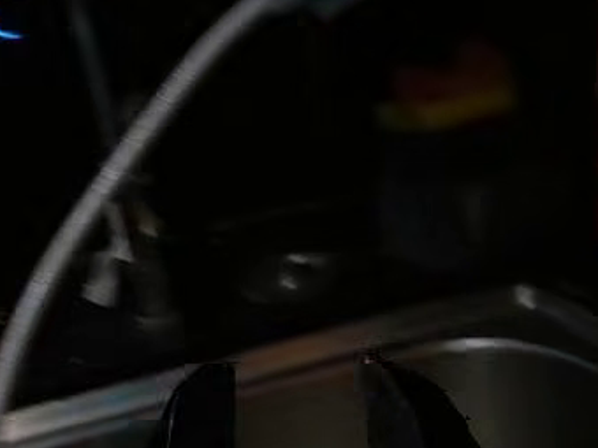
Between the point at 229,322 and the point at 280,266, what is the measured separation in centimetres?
6.6

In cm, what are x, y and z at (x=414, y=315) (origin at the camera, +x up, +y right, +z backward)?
(-6.2, 7.7, -47.8)

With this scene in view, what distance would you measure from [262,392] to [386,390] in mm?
359

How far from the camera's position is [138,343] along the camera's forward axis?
0.47 meters

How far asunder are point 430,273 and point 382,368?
0.41 meters

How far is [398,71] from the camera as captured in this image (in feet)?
1.69

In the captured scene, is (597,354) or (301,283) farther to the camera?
(301,283)

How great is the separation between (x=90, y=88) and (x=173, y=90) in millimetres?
108

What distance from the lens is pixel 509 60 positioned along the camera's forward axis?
505 mm

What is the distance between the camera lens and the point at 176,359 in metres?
0.46

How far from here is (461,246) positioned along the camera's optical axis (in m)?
0.50

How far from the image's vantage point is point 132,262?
1.470ft

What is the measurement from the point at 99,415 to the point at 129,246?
109 millimetres

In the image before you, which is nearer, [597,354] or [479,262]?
[597,354]

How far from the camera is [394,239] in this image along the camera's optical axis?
51.7 centimetres

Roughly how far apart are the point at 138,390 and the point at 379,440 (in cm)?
37.1

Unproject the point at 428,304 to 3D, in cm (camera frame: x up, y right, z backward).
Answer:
(-5.5, 8.7, -48.4)

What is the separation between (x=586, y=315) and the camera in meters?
0.45

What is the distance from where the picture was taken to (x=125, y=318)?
490 mm

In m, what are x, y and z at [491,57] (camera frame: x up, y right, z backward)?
(0.112, 0.129, -0.496)
